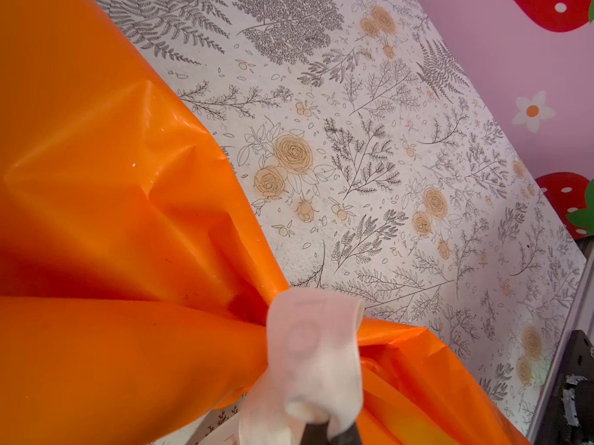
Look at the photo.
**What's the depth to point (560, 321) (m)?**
0.356 m

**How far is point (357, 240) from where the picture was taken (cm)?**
27.8 cm

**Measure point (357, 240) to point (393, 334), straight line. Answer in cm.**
9.8 cm

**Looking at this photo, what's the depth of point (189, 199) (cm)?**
16.3 cm

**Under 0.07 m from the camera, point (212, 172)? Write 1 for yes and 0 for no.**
0

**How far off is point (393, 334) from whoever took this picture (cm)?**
20.1 cm

